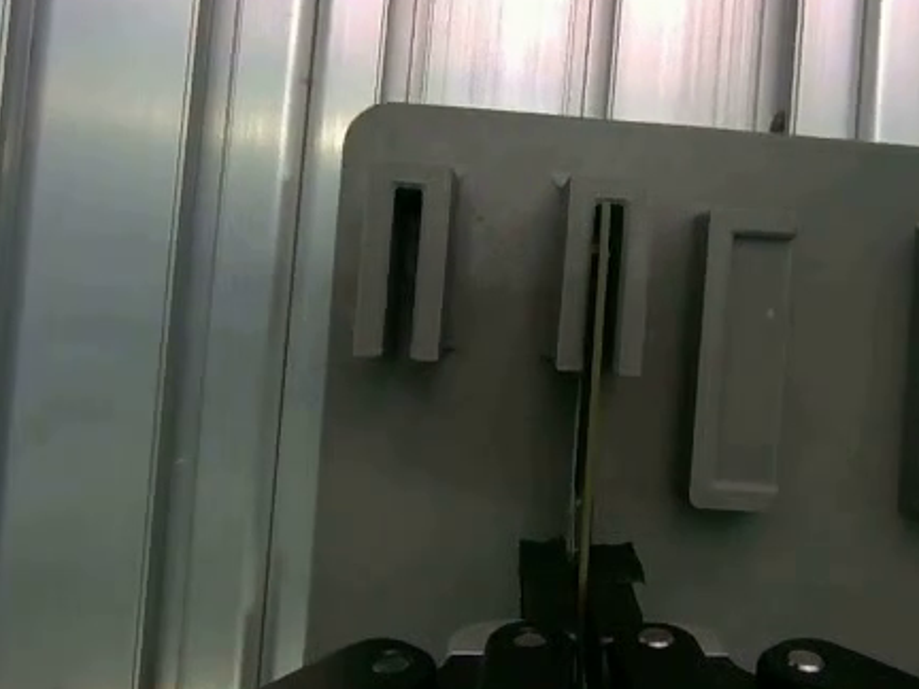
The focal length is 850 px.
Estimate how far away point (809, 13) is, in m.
0.182
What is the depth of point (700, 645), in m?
0.113
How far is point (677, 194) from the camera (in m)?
0.170
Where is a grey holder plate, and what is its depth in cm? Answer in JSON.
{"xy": [871, 451], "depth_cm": 17.0}
